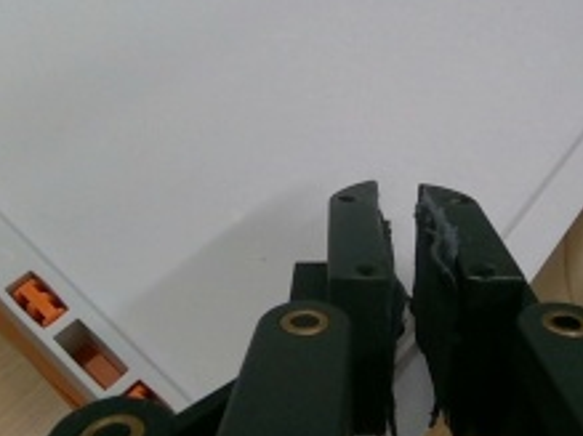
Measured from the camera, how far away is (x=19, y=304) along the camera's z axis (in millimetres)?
95

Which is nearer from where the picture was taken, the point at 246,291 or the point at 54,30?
the point at 246,291

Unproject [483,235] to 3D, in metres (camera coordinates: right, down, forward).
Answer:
(0.028, 0.003, 0.082)

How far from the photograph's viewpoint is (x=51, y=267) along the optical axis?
0.09m

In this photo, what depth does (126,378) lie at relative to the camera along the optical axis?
0.08m

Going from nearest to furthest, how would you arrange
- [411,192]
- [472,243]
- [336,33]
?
[472,243]
[411,192]
[336,33]

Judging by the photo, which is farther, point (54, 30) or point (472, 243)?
point (54, 30)

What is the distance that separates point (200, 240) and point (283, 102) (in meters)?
0.04

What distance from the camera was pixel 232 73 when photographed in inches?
4.75

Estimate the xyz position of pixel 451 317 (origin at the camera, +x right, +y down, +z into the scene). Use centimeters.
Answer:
(2.2, 1.4, 7.7)

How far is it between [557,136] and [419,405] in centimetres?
7.3

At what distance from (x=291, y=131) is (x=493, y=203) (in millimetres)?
42

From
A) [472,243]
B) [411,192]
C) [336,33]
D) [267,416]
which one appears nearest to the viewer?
[267,416]

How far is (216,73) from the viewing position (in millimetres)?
120

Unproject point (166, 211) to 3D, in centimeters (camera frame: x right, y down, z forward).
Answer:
(-2.1, -0.1, 10.0)

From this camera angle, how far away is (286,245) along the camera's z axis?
0.329 ft

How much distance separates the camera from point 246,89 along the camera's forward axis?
11.9cm

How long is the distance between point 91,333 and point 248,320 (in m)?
0.02

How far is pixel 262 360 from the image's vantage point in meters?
0.06

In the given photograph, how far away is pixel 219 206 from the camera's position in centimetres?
10.2

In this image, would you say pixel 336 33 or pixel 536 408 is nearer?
pixel 536 408

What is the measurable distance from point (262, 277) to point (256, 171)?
0.069 feet
